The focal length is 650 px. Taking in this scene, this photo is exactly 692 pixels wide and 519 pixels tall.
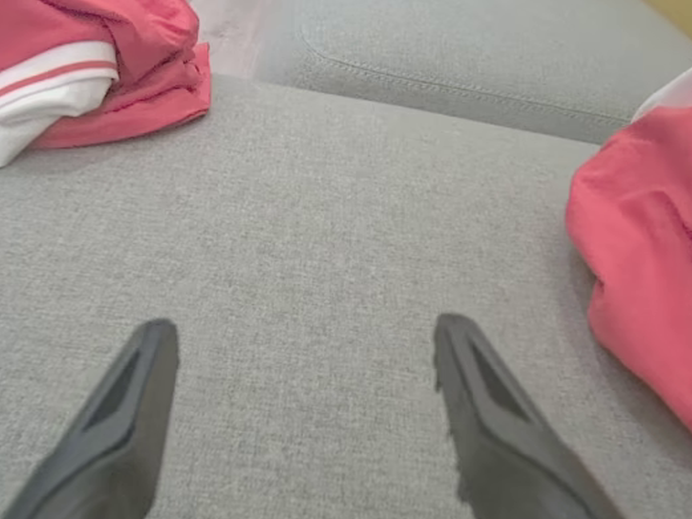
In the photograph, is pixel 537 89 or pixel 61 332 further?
pixel 537 89

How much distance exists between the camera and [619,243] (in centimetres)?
26.9

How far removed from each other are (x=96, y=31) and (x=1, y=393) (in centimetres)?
18.9

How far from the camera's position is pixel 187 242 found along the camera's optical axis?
267 mm

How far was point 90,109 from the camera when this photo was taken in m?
0.306

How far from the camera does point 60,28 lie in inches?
11.62

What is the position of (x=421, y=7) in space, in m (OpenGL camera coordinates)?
(0.078, 0.266, -0.696)

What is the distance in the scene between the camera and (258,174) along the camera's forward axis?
32.3cm

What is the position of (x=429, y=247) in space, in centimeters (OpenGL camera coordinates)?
(3.7, 0.5, -29.6)

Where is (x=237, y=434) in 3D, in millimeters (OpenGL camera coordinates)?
(-34, -55, -201)

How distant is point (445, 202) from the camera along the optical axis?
334 millimetres

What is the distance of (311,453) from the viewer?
0.660ft

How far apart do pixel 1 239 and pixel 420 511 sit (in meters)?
0.189

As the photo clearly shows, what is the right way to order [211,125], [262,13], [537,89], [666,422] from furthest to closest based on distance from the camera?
[262,13], [537,89], [211,125], [666,422]

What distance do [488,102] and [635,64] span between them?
19.8cm

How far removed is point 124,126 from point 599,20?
66.7 centimetres

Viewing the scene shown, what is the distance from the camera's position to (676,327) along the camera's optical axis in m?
0.242

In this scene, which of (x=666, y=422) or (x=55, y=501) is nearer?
(x=55, y=501)

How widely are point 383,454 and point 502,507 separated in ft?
0.423

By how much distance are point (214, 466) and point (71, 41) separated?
0.216 metres

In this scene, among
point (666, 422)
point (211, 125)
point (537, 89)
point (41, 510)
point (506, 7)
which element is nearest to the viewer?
point (41, 510)

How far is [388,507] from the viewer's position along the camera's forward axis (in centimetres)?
19.3

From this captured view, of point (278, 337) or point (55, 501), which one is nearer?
point (55, 501)
